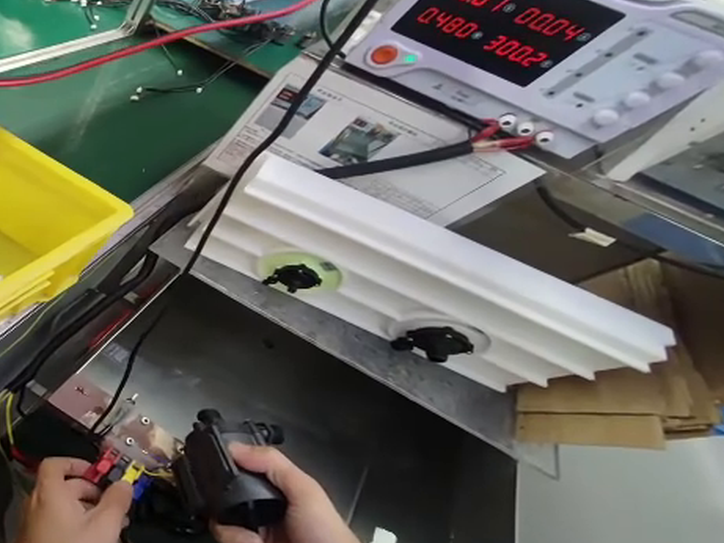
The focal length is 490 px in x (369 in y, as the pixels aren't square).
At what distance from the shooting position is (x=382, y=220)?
665 mm

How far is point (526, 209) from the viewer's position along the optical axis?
952mm

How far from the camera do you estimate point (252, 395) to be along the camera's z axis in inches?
37.51

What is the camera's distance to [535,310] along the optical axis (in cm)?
72.9

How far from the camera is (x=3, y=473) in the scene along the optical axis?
54.4 cm

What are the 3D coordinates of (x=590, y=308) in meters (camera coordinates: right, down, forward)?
(0.220, 0.052, 0.766)

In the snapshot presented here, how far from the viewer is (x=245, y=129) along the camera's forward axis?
649 millimetres

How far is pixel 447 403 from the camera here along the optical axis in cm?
79.4

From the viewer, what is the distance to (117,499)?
0.365 meters

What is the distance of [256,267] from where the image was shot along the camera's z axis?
710mm
